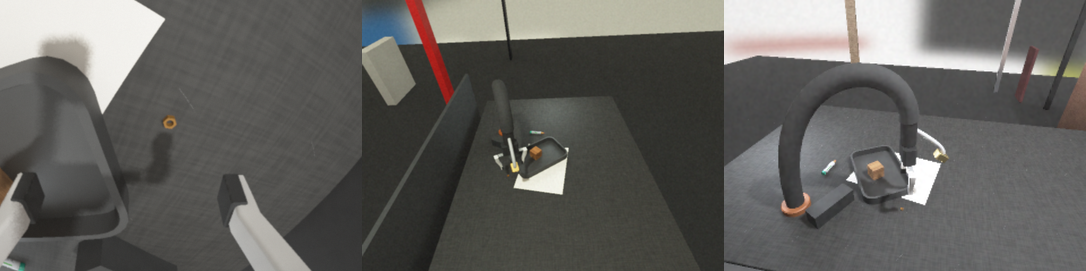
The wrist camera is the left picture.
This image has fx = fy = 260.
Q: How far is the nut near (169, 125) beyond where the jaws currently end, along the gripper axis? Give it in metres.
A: around 0.091 metres
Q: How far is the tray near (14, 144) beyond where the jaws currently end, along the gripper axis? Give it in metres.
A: around 0.086 metres
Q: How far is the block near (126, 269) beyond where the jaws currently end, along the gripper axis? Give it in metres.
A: around 0.052 metres
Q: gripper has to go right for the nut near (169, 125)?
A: yes
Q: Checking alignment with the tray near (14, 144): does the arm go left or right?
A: left
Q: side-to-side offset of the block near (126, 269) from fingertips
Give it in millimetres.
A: left 16 millimetres
